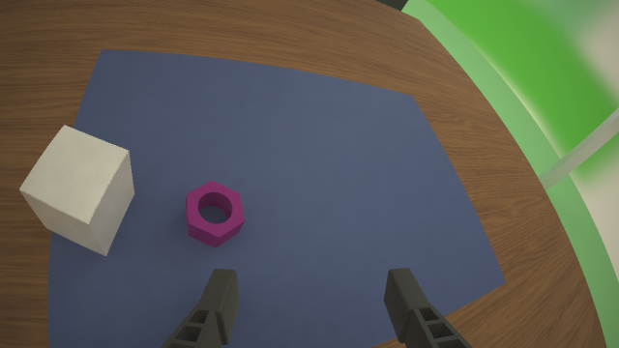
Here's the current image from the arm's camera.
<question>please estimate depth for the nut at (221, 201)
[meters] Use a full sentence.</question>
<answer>The range from the camera to the nut at (221, 201) is 0.142 m.</answer>
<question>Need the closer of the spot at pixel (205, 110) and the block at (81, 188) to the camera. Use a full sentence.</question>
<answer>In the depth comparison of the spot at pixel (205, 110) and the block at (81, 188), the closer one is the block at (81, 188).</answer>
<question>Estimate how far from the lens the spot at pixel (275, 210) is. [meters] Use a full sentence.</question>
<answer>The range from the camera to the spot at pixel (275, 210) is 0.160 m.</answer>
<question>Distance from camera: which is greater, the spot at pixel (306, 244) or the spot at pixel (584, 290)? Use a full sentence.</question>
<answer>For the spot at pixel (306, 244) versus the spot at pixel (584, 290), the deeper object is the spot at pixel (584, 290).</answer>
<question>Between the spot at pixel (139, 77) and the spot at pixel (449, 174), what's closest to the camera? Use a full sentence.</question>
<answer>From the camera's viewpoint, the closer of the spot at pixel (139, 77) and the spot at pixel (449, 174) is the spot at pixel (139, 77).</answer>
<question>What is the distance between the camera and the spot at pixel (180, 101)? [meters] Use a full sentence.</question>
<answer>From the viewpoint of this photo, the spot at pixel (180, 101) is 0.175 m away.</answer>
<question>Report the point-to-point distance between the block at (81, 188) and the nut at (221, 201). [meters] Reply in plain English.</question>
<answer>Straight-line distance, the block at (81, 188) to the nut at (221, 201): 0.068 m.</answer>
